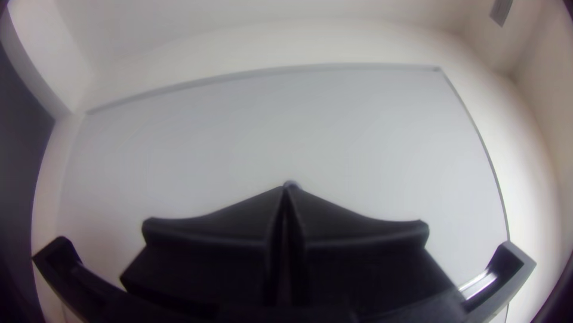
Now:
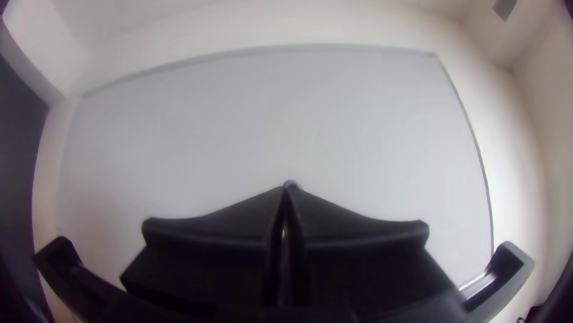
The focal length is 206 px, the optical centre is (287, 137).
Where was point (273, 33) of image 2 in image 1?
[279, 55]
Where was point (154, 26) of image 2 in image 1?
[161, 48]
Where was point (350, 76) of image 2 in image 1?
[357, 93]
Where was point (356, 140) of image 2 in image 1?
[368, 156]
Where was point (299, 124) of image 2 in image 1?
[309, 142]
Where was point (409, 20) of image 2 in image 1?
[410, 36]
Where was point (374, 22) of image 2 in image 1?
[377, 40]
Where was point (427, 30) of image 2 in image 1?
[428, 45]
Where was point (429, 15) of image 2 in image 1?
[429, 30]
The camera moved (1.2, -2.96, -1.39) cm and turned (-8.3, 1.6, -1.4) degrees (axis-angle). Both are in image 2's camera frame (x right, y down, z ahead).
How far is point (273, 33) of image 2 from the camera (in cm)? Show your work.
Same point in image 1: (279, 55)
Lens distortion: too large to triangulate
Depth ≈ 71.1 cm
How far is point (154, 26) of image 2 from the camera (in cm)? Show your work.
Same point in image 1: (161, 48)
Lens distortion: too large to triangulate
Depth ≈ 78.6 cm
